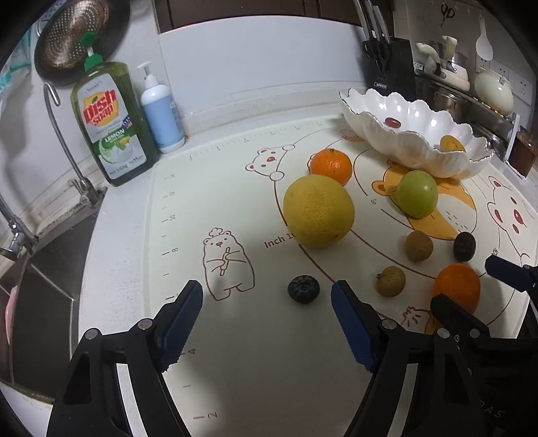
the dark fruit near (303,288) width: 0.8 in
the big yellow fruit near (318,210) width: 2.0 in
nearer the camera, the dish soap bottle near (114,128) or the dark fruit near (303,288): the dark fruit
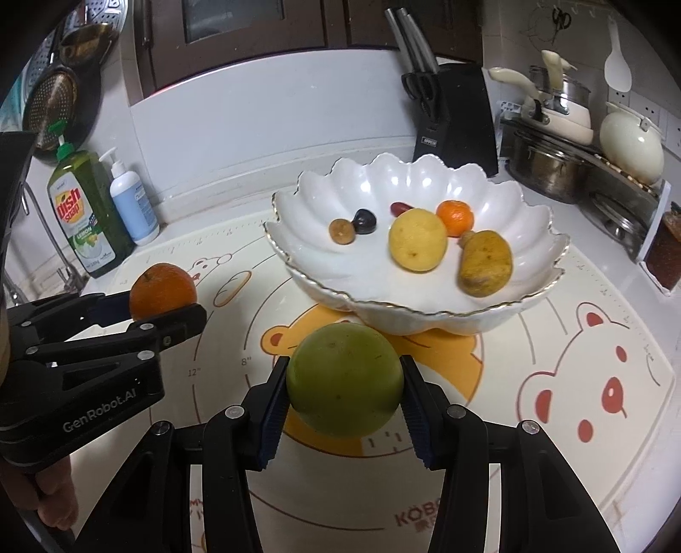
the green fruit near (344,373) width: 1.7 in
nearer the camera, the bowl near (358,277) or the black knife block: the bowl
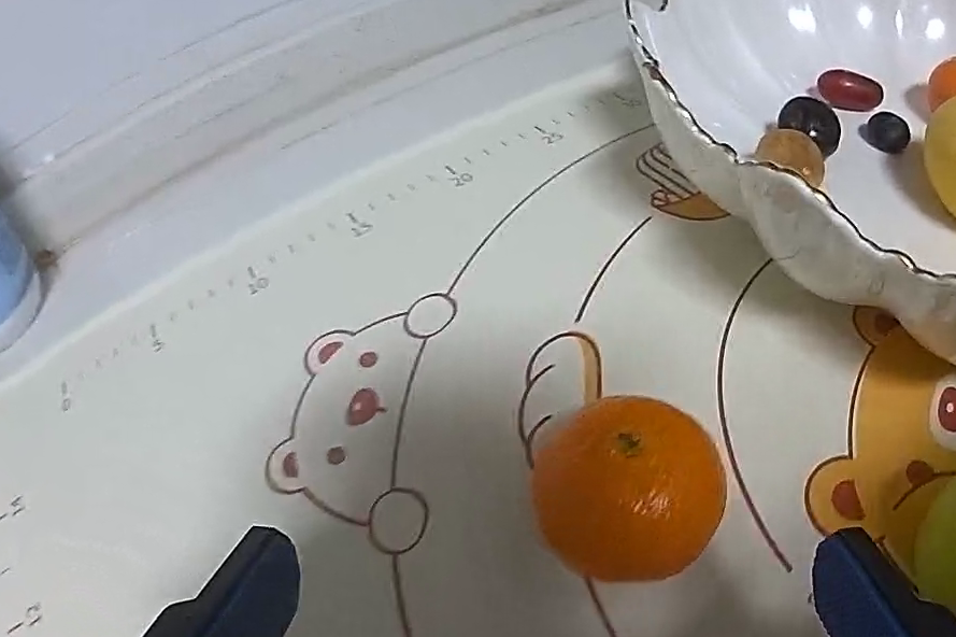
the orange near (630,479) width: 1.8 in
nearer the camera, the orange near (630,479) or the white scalloped bowl: the orange
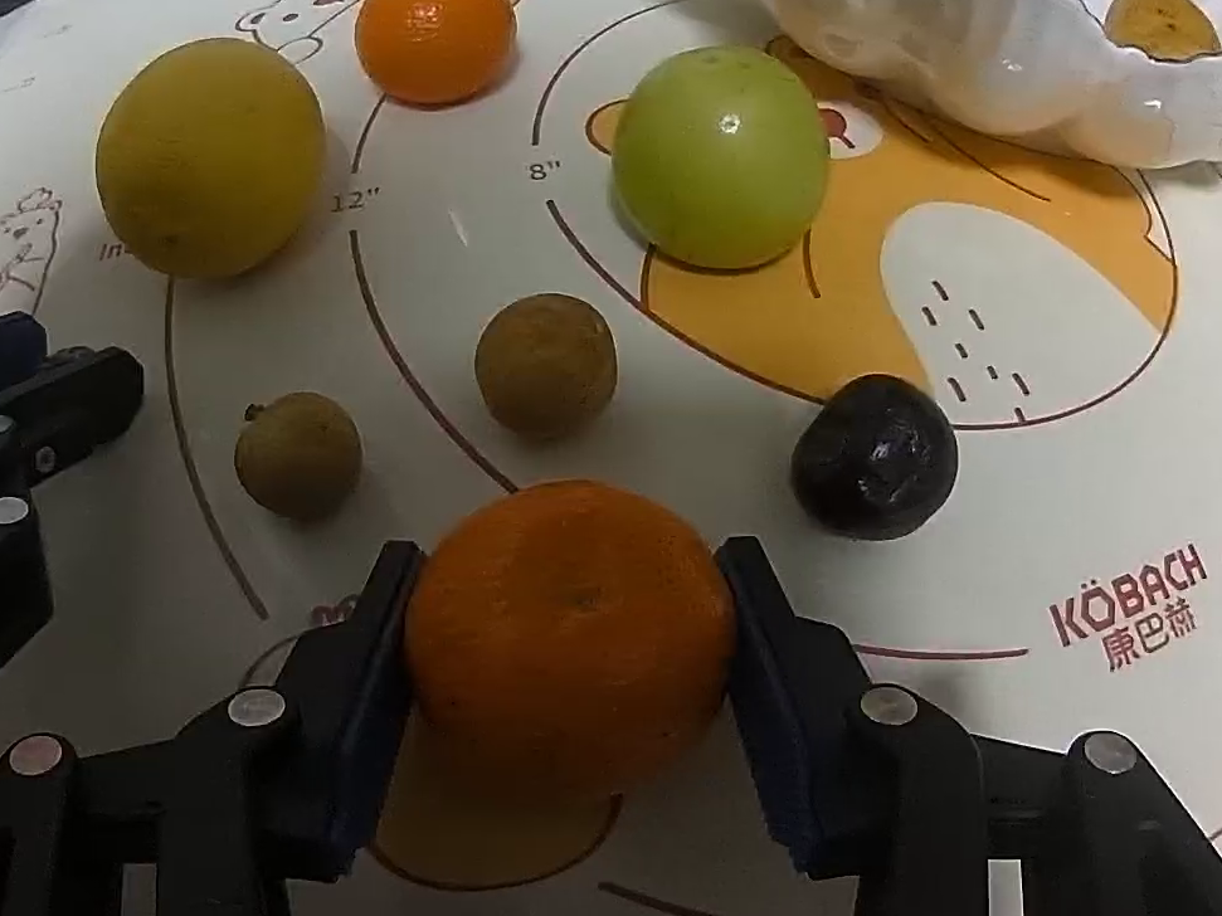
the brown fruit near (546,366) width: 1.0 in
